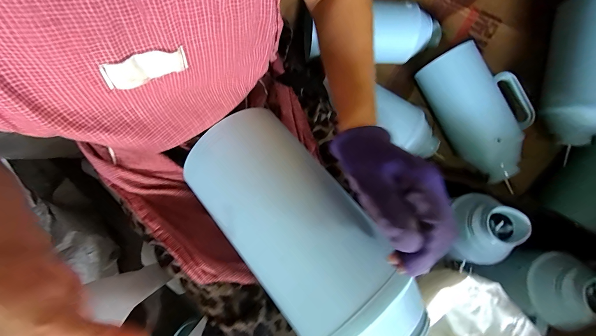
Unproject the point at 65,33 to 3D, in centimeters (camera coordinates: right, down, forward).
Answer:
(-14.6, -8.4, 16.8)

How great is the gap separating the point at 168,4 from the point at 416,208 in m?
0.23

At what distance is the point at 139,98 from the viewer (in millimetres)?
238

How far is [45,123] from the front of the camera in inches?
7.57

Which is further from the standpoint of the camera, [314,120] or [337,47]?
[314,120]

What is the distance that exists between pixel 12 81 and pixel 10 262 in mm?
137

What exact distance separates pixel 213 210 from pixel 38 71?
0.20 metres

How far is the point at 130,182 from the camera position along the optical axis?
373 mm

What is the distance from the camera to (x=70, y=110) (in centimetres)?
20.6

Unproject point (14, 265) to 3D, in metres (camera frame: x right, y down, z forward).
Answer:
(-0.215, 0.074, 0.203)

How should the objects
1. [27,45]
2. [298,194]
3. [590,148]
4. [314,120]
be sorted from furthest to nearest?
[590,148] → [314,120] → [298,194] → [27,45]

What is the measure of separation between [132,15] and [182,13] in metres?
0.03

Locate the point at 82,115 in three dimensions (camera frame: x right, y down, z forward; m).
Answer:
(-0.172, -0.042, 0.214)

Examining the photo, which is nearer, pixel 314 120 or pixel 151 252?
pixel 314 120

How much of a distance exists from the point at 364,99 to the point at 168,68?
20.5 centimetres

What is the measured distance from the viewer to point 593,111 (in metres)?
0.60

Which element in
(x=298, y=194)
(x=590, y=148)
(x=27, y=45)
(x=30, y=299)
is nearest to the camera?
(x=27, y=45)

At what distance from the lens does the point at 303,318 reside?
0.28 m

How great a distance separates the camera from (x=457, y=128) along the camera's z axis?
68.1cm

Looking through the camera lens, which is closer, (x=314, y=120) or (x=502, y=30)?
(x=314, y=120)

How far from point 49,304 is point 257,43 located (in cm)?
26.0

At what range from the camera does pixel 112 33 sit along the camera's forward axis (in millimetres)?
181

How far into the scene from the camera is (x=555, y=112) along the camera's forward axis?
2.155 ft
